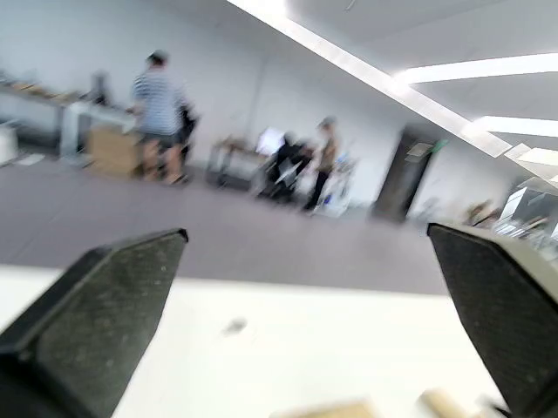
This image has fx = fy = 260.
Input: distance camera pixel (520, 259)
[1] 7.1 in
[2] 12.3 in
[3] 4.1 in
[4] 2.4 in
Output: [4]
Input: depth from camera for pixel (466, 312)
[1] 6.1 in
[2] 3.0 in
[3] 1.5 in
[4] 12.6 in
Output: [2]
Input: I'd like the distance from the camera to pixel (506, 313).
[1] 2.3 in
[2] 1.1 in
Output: [1]
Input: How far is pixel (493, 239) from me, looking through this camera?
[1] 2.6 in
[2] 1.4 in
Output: [1]
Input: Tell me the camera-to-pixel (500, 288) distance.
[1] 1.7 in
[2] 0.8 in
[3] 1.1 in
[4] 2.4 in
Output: [4]
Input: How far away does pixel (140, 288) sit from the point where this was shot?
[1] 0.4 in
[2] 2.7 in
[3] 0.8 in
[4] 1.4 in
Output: [2]
